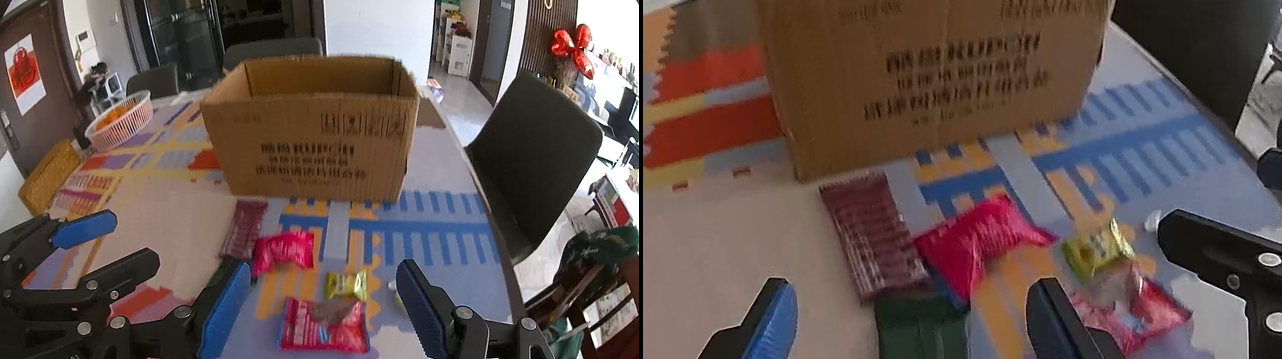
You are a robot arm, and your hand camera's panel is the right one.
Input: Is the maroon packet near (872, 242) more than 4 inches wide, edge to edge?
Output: nope
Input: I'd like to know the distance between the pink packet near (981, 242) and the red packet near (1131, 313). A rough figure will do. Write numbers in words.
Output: four inches
